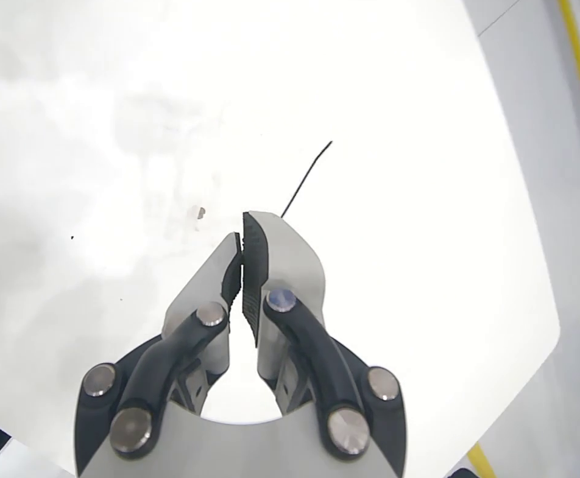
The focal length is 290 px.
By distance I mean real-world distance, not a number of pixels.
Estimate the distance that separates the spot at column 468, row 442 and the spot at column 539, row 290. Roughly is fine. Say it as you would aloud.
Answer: Twenty-five centimetres.
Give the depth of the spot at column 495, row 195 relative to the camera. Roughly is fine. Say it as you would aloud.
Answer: Thirty-nine centimetres.
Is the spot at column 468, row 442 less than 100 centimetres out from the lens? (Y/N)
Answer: Y.
